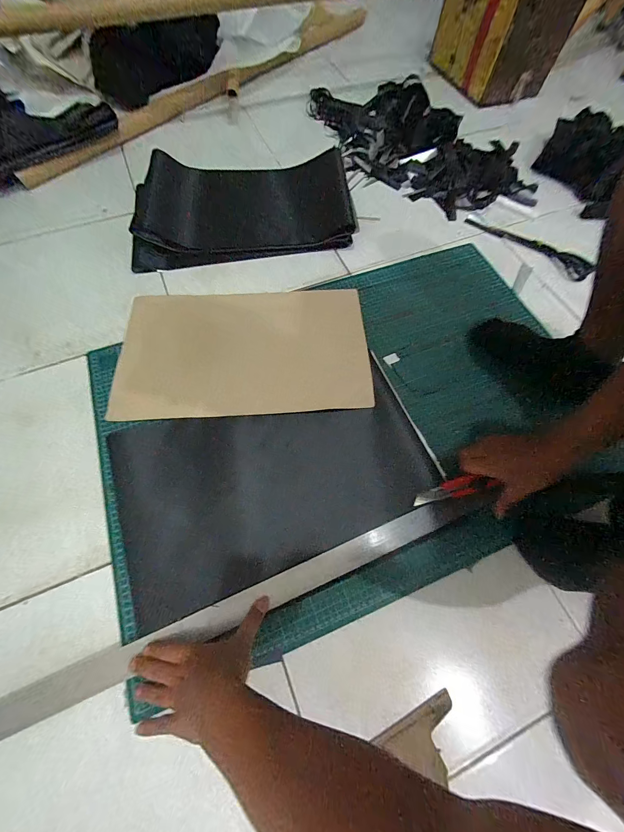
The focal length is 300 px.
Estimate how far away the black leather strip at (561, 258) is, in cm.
73.0
